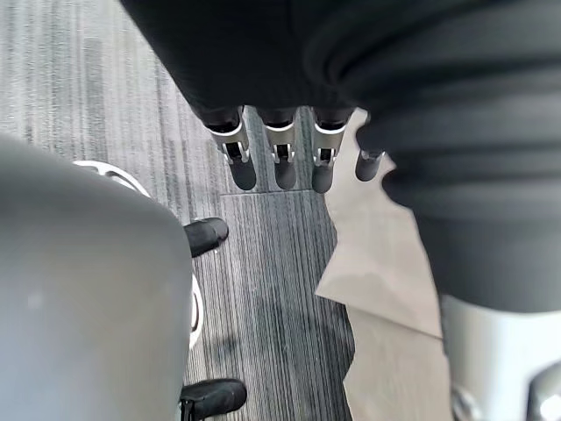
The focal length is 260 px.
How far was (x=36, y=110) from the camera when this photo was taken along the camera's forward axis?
518mm

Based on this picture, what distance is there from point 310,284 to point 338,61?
2.139 ft

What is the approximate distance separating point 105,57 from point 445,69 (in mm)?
737

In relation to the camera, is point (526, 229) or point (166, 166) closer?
point (526, 229)

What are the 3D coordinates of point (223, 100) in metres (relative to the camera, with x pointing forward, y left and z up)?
(0.089, 0.022, 0.039)

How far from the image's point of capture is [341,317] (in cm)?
69.3

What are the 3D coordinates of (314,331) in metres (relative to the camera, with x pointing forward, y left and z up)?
(0.668, -0.066, -0.283)

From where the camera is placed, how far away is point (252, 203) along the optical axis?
2.101ft

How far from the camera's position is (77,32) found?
55.5 centimetres

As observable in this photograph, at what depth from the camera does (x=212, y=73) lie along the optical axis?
76mm

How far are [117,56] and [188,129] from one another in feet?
0.680

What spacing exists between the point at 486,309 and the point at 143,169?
0.630 meters

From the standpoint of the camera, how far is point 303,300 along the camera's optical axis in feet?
2.181

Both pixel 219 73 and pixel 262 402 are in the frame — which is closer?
pixel 219 73

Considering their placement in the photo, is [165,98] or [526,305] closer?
[526,305]

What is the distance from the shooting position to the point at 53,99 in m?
0.527

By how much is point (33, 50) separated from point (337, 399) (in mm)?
1035

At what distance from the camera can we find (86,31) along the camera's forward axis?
0.562 m

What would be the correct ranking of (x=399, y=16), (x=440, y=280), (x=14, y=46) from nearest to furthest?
(x=399, y=16) < (x=440, y=280) < (x=14, y=46)

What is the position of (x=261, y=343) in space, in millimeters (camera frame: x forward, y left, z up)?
(626, 62, -294)

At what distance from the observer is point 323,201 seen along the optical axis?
700 millimetres

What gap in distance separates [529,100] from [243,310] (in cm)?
63.7

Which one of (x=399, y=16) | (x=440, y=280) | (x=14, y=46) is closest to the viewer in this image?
(x=399, y=16)
